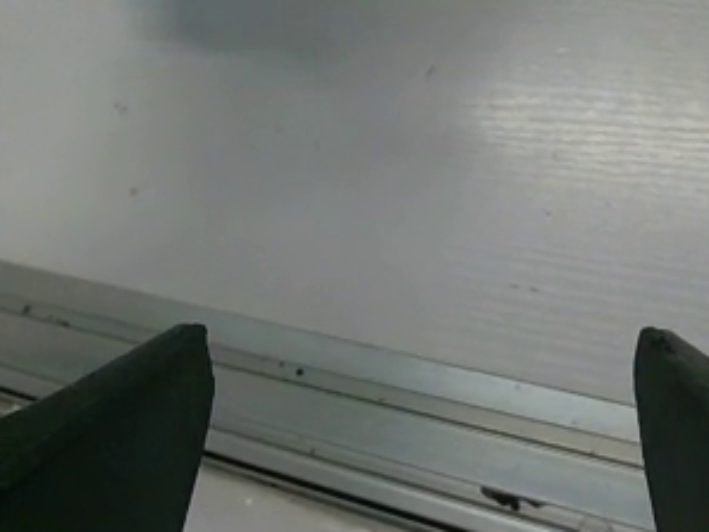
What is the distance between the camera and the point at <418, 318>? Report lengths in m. approximately 0.358 metres
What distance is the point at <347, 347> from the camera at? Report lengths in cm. approximately 38.1 centimetres
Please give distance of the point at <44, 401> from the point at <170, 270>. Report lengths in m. approximately 0.319 metres
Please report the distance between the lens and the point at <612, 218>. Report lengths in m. approximately 0.315 metres
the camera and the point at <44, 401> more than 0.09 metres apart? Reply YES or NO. YES
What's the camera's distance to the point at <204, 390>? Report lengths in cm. approximately 15.2 centimetres
